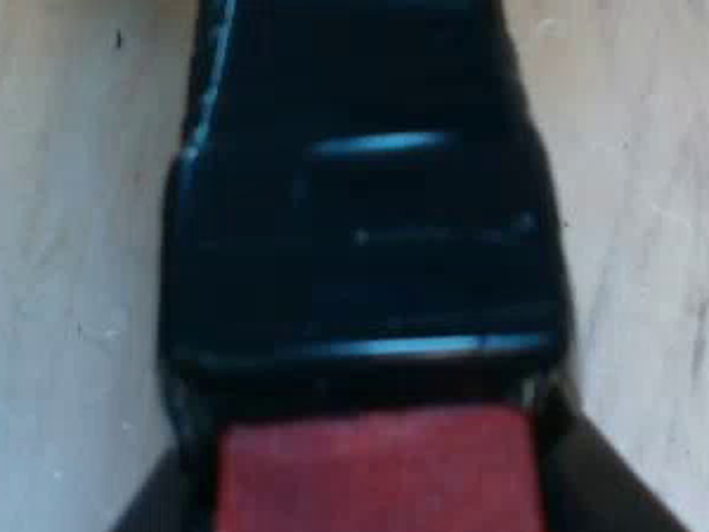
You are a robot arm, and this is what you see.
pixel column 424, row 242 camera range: 9 centimeters
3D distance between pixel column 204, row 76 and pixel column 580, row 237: 16 centimeters
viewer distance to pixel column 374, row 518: 9 centimeters
